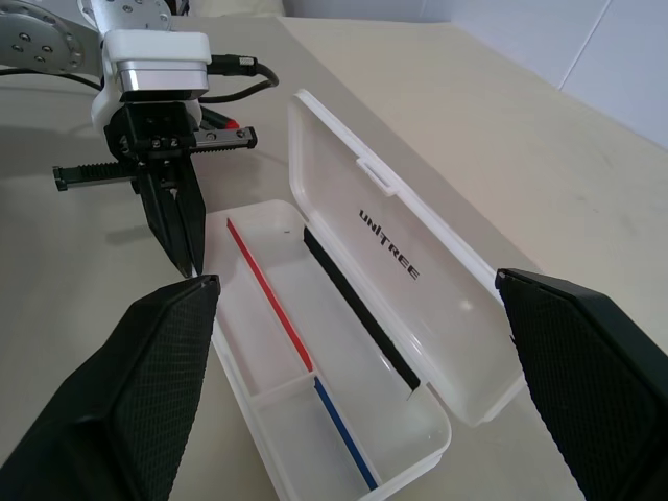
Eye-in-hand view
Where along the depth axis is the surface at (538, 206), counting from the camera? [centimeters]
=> About 40.2 cm.
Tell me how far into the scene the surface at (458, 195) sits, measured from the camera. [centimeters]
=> The camera is 39.1 cm from the surface at (458, 195).
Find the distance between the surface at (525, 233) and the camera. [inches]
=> The camera is 14.4 in from the surface at (525, 233).
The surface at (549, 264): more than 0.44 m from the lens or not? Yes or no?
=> No.
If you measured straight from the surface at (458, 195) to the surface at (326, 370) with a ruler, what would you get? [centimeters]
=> Just about 23.1 cm.
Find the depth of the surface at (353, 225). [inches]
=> It's 10.2 in away.
